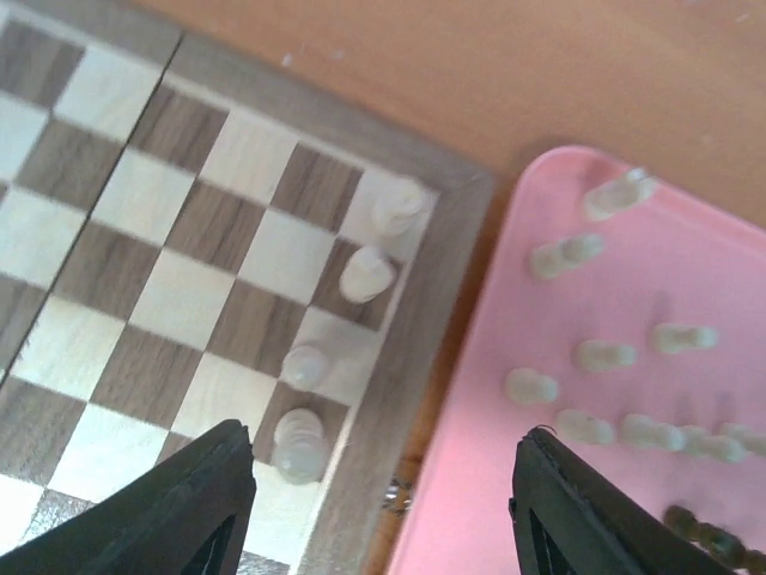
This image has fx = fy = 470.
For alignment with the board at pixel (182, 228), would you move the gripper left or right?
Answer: Left, I think.
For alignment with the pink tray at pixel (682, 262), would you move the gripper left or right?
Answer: Right, I think.
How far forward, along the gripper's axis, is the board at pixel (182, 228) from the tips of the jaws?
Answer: Roughly 9.9 cm ahead of the tips.
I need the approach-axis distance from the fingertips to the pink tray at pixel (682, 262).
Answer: I'd say 15.8 cm.
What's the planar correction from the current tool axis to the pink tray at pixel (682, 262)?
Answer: Go 15.4 cm right and 2.3 cm down.
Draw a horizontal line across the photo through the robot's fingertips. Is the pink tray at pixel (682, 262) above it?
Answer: Yes.
